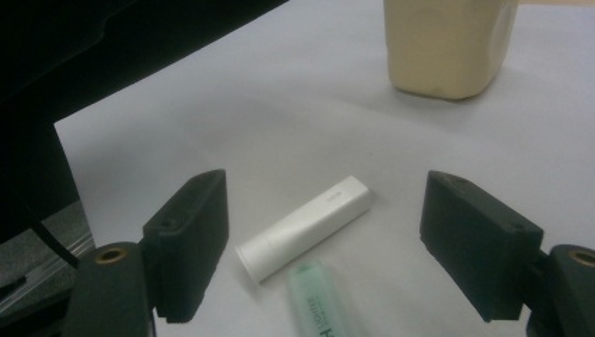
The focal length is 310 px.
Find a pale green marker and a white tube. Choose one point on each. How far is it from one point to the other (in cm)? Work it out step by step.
Pale green marker: pixel (323, 309), depth ≈ 15.0 cm
White tube: pixel (305, 225), depth ≈ 18.2 cm
Difference across the image ≈ 3.7 cm
Depth difference = 18.2 - 15.0 = 3.2 cm
Straight-line distance = sqrt(difference across the image^2 + depth difference^2) = sqrt(3.7^2 + 3.2^2) = 4.9 cm
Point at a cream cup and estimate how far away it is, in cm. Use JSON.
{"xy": [449, 44], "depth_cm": 22.5}
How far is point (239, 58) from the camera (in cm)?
44.9
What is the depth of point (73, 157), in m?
0.356
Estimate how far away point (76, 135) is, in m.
0.398
